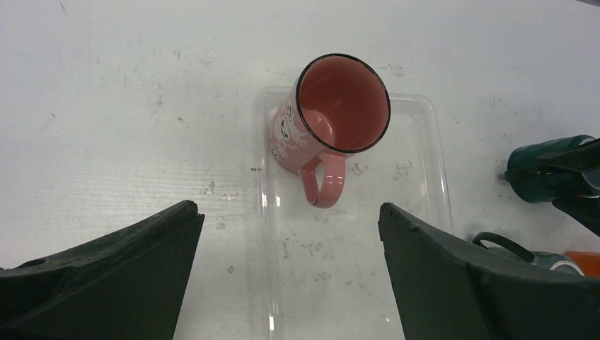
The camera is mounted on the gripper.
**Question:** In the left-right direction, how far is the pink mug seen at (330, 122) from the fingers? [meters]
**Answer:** right by 0.04m

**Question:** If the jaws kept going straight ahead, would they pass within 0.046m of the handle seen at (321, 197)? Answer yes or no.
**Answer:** no

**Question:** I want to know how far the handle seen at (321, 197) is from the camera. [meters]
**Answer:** 0.25m

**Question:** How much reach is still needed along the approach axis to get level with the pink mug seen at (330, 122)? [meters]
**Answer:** 0.20m

